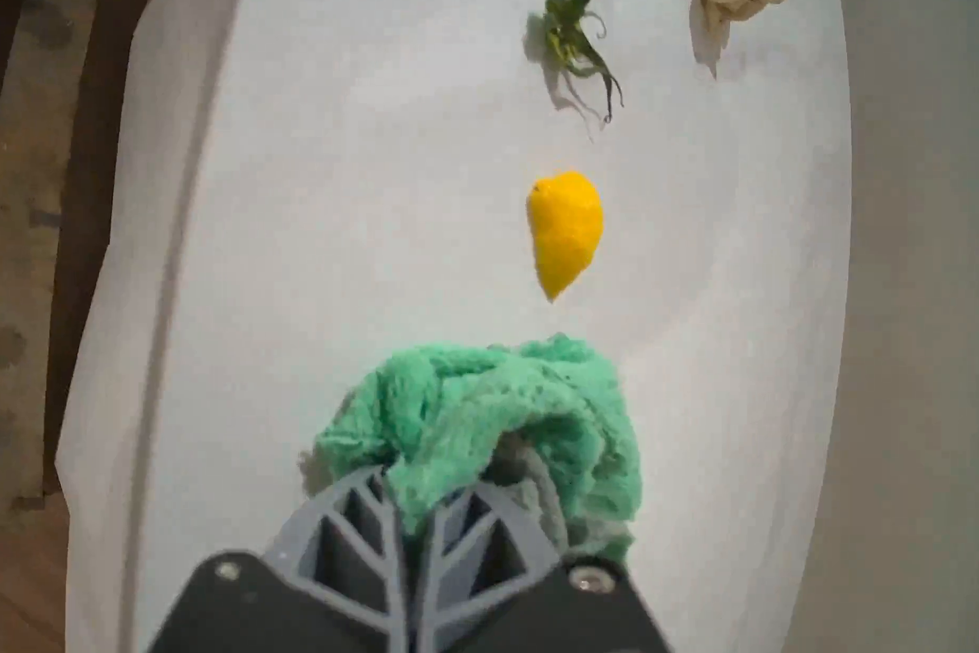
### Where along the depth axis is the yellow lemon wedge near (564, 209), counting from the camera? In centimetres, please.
15.4

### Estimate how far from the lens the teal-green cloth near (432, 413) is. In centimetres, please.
11.0

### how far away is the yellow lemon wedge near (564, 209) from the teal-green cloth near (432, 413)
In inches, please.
3.2

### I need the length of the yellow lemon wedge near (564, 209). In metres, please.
0.033

